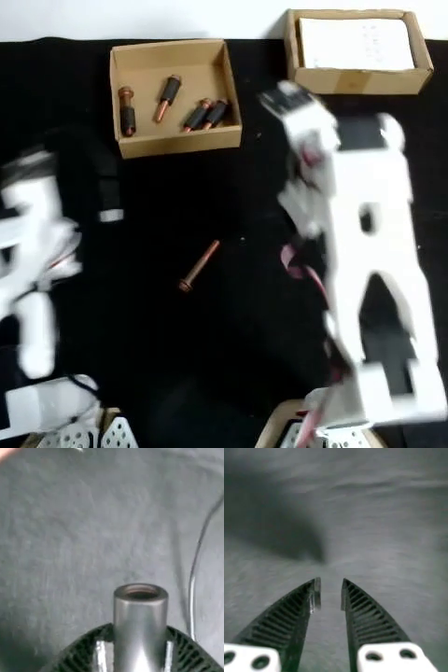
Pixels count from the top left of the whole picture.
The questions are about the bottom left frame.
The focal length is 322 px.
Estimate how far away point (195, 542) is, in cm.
22.9
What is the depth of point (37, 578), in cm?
23.7
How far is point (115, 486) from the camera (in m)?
0.21
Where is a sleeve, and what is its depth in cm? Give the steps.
Pixel: (140, 640)
Edge pixels: (114, 639), (166, 639)
Apparent span = 166 - 114 = 52 px
Physical span: about 1.8 cm
Depth = focal length * physical span / apparent span = 322 * 1.8 / 52 = 11.1 cm
